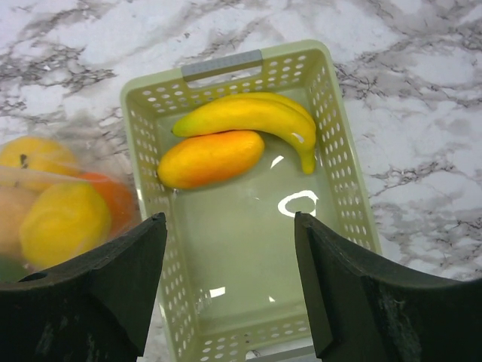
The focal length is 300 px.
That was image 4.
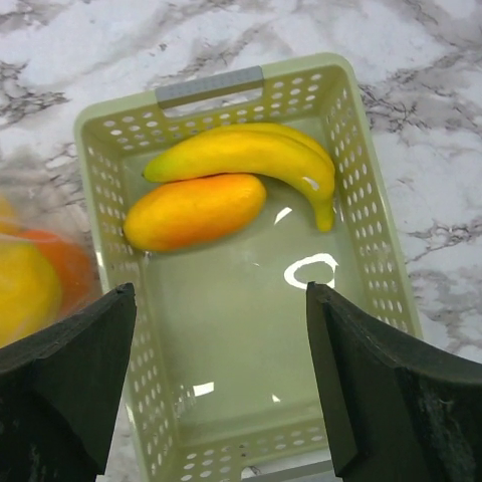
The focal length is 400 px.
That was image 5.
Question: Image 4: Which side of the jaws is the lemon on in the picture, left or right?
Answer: left

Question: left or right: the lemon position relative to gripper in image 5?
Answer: left

